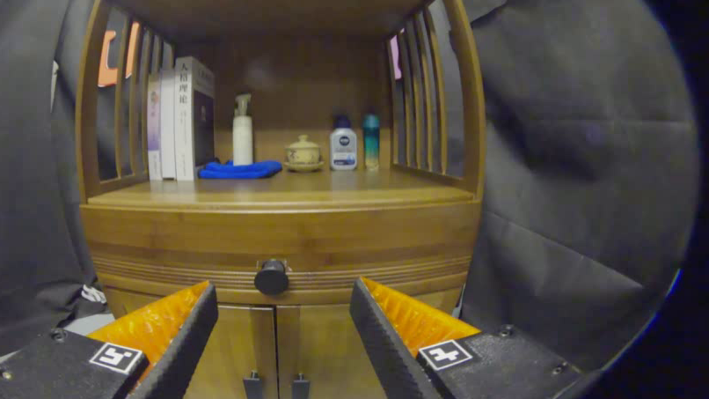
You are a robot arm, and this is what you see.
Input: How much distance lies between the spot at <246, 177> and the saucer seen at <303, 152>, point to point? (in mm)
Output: Between the spot at <246, 177> and the saucer seen at <303, 152>, the distance is 136 millimetres.
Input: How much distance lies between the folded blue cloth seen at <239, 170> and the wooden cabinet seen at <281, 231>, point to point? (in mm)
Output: Between the folded blue cloth seen at <239, 170> and the wooden cabinet seen at <281, 231>, the distance is 241 millimetres.
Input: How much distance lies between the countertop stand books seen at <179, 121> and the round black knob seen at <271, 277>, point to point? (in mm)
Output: Between the countertop stand books seen at <179, 121> and the round black knob seen at <271, 277>, the distance is 368 millimetres.
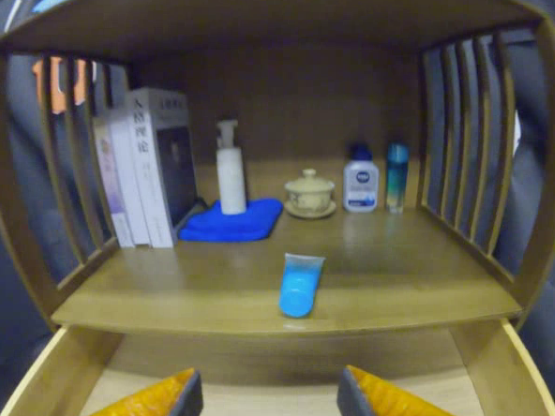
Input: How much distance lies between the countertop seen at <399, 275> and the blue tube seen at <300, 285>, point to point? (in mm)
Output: Between the countertop seen at <399, 275> and the blue tube seen at <300, 285>, the distance is 129 millimetres.
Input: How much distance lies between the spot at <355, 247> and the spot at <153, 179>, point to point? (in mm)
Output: Between the spot at <355, 247> and the spot at <153, 179>, the distance is 294 millimetres.
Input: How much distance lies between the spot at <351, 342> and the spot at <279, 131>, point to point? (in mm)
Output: Between the spot at <351, 342> and the spot at <279, 131>, the distance is 405 millimetres.
